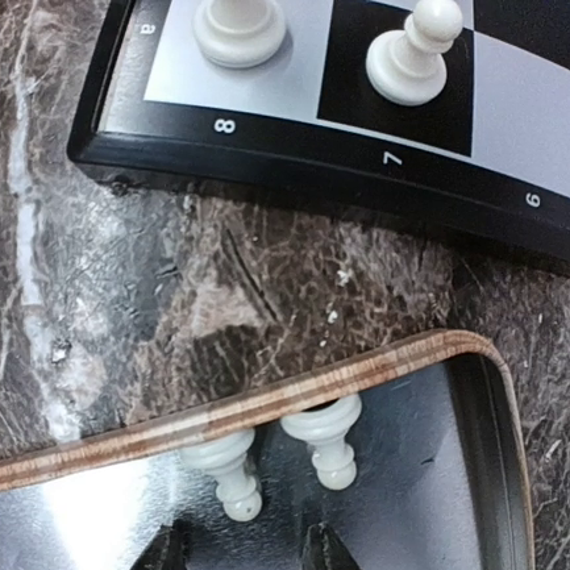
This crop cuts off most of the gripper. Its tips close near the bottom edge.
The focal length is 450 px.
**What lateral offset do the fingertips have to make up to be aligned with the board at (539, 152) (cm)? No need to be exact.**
6 cm right to line up with the board at (539, 152).

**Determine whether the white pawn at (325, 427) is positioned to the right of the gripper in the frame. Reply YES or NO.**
YES.

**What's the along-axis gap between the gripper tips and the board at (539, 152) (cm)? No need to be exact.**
Estimated 2 cm.

